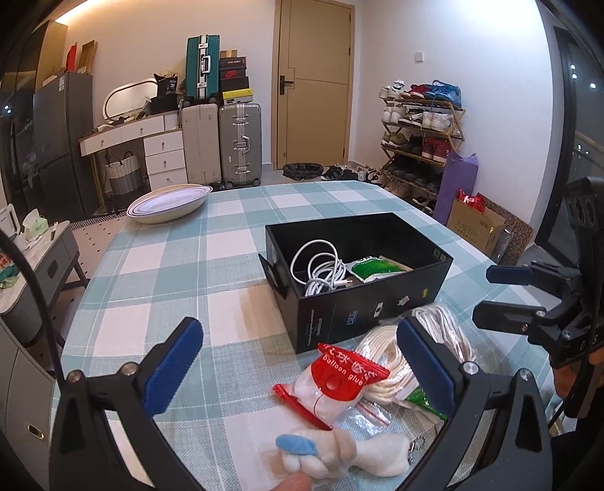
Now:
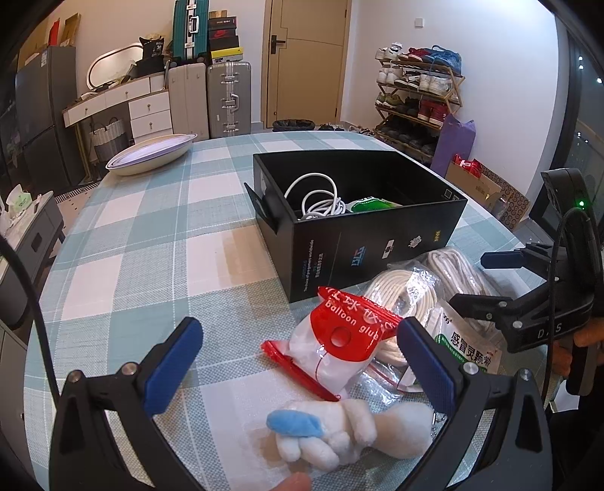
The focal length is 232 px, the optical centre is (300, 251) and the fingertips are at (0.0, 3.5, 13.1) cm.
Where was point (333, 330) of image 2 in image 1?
[328, 377]
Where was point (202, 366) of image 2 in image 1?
[225, 401]
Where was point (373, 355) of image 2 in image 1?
[360, 396]
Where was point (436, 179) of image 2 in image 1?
[426, 240]
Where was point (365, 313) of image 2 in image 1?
[353, 365]
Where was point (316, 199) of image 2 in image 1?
[321, 261]
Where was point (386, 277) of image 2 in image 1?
[376, 333]
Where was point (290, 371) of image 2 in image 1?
[295, 407]
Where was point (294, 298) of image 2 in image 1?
[299, 350]
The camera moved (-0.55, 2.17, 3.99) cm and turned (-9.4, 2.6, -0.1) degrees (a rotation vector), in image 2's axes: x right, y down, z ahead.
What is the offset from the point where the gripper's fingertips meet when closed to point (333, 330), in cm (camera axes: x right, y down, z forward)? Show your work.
In image 1: (328, 377)
Lens distortion: too large to triangulate
Estimated depth ≈ 12.6 cm
Right of the camera ≈ 1.9 cm
Down from the camera ≈ 4.5 cm
From the fingertips = (right, down, depth) − fingertips = (1.9, 4.5, 12.6) − (0.0, 3.5, 13.1) = (1.9, 1.0, -0.5) cm
If I closed now, would that point be between the fingertips? yes
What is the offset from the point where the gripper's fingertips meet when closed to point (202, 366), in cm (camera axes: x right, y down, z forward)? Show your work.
In image 1: (225, 401)
Lens distortion: too large to triangulate
Estimated depth ≈ 12.8 cm
Right of the camera ≈ -6.4 cm
Down from the camera ≈ 7.5 cm
From the fingertips = (right, down, depth) − fingertips = (-6.4, 7.5, 12.8) − (0.0, 3.5, 13.1) = (-6.4, 4.0, -0.3) cm
If I closed now, would that point be between the fingertips? no
